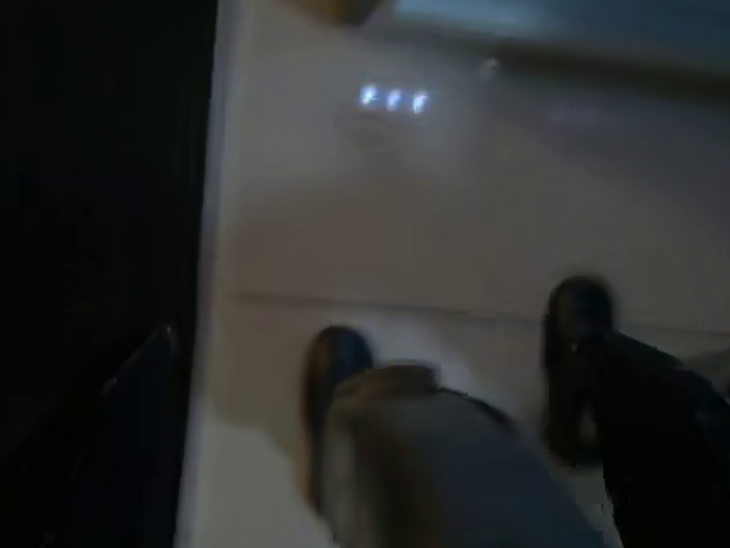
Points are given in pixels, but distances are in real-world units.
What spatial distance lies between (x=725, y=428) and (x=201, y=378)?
548mm

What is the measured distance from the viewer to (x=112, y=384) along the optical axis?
0.272 ft

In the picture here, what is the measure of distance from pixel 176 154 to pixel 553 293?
36.1 cm

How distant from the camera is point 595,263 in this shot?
2.119 ft

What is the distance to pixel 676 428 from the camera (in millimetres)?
83

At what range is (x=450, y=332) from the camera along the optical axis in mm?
625

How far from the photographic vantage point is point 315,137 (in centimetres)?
59.1

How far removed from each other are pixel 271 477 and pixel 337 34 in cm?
39.5

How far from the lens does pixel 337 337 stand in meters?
0.598

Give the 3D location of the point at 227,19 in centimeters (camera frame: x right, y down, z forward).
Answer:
(-11.6, -21.4, 56.6)

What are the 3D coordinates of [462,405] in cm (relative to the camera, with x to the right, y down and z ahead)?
(4.0, 5.5, 28.3)

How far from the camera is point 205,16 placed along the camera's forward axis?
1.831 ft

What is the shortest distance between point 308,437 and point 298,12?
1.213ft

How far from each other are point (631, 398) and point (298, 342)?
0.520 meters

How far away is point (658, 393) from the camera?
0.288 ft

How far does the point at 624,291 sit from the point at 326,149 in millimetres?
312

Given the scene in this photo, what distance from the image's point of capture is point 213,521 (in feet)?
1.965

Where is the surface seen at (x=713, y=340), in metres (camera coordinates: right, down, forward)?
(0.343, 0.066, 0.676)
